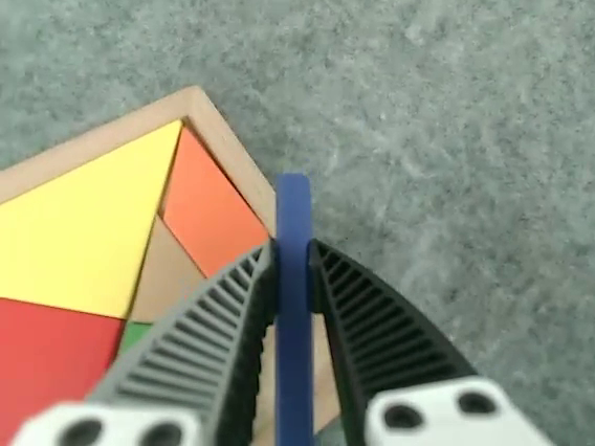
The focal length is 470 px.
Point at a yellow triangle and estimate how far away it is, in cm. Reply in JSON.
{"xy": [75, 231], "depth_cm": 14.8}
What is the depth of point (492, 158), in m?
0.204
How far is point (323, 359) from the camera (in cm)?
15.0
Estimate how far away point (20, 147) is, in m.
0.162
